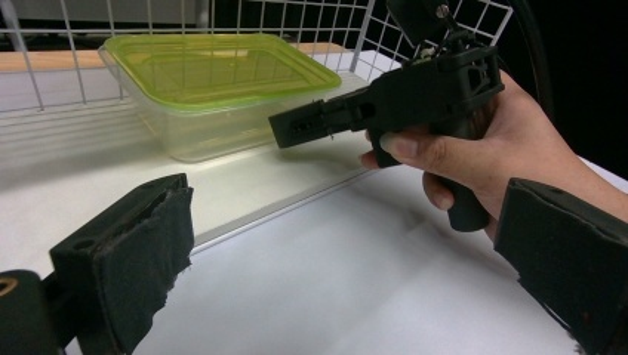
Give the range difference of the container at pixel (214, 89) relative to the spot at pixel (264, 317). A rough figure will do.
Looks like 14 centimetres.

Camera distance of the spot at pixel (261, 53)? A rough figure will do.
31 centimetres, roughly.

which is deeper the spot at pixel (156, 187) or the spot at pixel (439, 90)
The spot at pixel (439, 90) is deeper.

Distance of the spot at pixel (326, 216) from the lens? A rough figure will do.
Looks like 23 centimetres.

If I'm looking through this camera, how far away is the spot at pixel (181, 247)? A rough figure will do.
That's 8 centimetres.

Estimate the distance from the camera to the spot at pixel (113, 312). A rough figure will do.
About 5 centimetres.

